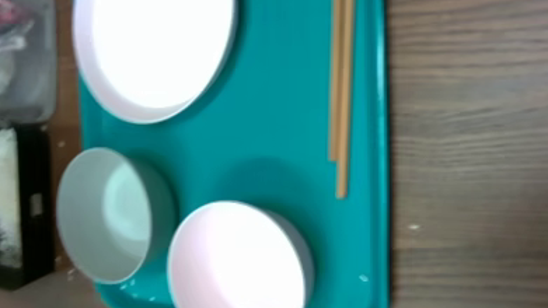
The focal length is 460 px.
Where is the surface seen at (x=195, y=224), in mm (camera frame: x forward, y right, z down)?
(352, -61, 55)

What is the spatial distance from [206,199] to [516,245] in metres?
0.244

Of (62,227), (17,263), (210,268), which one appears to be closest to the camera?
(210,268)

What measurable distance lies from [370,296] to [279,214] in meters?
0.094

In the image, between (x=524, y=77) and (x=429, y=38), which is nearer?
(x=524, y=77)

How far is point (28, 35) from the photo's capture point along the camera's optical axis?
476 millimetres

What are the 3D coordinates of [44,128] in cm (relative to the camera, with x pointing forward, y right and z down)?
(50.9, -25.6, -2.8)

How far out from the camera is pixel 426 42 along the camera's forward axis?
0.313m

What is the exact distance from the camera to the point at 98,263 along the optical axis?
1.383 feet

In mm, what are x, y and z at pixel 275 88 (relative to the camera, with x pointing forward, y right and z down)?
(366, 1, -51)

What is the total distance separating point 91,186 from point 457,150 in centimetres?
33.1

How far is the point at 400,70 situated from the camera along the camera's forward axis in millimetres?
321

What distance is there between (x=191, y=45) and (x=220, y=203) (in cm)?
14.9

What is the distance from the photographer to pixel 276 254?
1.161ft

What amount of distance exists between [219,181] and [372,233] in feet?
0.457

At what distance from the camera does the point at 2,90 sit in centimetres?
44.9

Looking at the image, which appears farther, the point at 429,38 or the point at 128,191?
the point at 128,191

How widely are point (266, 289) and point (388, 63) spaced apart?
19.6 centimetres

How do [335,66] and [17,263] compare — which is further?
[17,263]

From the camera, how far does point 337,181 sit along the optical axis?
0.339 meters

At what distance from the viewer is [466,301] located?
301 millimetres

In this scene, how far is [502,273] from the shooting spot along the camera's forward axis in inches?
11.43

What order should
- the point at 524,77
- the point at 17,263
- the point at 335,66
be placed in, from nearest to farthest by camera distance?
the point at 524,77 → the point at 335,66 → the point at 17,263
